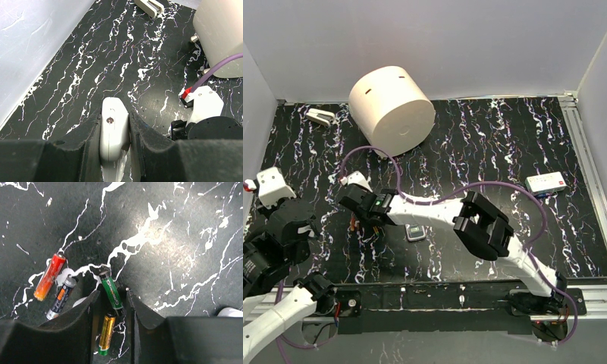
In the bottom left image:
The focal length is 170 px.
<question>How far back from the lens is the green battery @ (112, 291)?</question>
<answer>Approximately 5.7 inches</answer>
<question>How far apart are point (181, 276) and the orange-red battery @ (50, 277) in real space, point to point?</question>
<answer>Approximately 4.6 inches</answer>
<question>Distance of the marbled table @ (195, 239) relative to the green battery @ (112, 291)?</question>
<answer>Approximately 3.4 inches</answer>
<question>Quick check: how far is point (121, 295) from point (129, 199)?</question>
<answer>Approximately 3.3 inches</answer>
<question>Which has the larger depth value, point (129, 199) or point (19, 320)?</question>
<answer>Point (19, 320)</answer>
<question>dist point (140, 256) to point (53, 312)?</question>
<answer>Approximately 3.6 inches</answer>
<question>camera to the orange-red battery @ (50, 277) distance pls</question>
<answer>Approximately 5.4 inches</answer>
